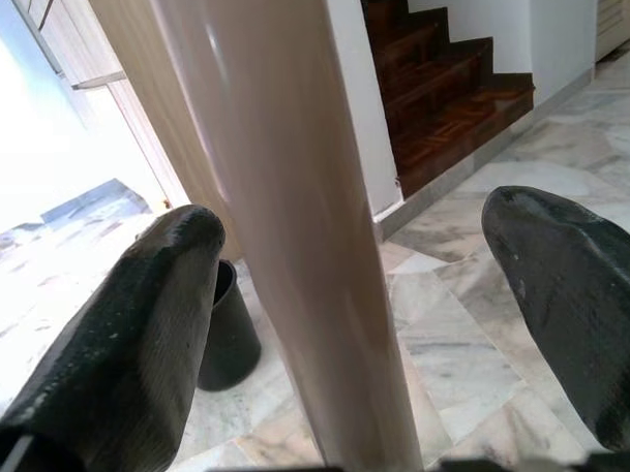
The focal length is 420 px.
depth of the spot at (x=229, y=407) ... 1.104m.
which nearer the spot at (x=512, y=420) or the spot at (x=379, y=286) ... The spot at (x=379, y=286).
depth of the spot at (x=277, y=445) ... 0.967m.
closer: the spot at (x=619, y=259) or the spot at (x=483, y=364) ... The spot at (x=619, y=259).
